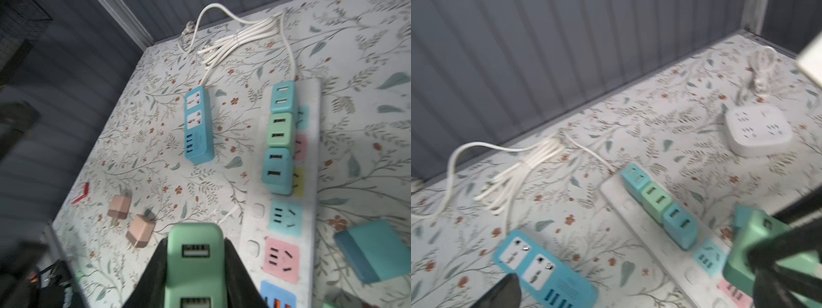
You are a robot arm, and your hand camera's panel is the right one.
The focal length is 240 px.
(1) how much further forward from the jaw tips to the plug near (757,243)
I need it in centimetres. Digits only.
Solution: 4.5
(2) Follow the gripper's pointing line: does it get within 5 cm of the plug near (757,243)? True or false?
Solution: False
